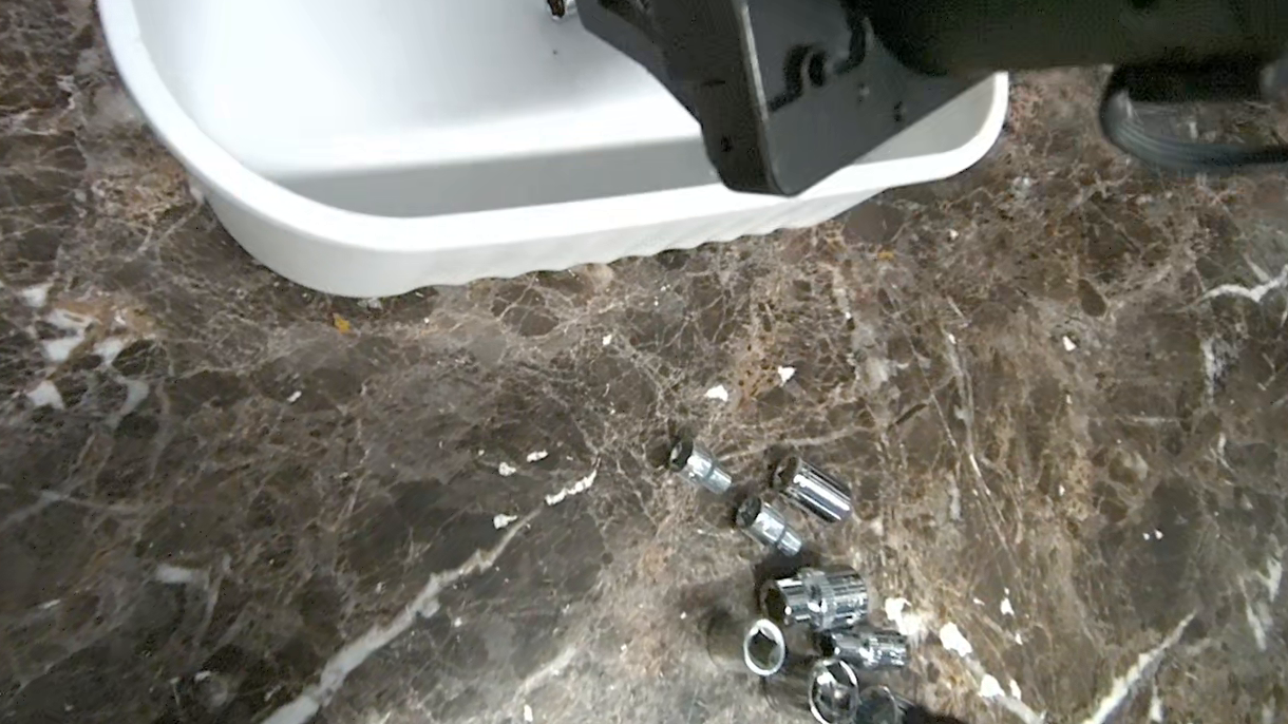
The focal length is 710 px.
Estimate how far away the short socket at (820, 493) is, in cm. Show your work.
True size ~ 2.8 cm
Edge pixels: (776, 466), (850, 511)
Size in the image = sqrt((850 - 776)**2 + (511 - 466)**2) = 87 px
Depth = focal length * true size / size in the image = 710 * 2.8 / 87 = 22.9 cm
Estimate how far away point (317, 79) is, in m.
0.20
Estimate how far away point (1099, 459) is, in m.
0.29
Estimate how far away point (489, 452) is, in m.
0.20
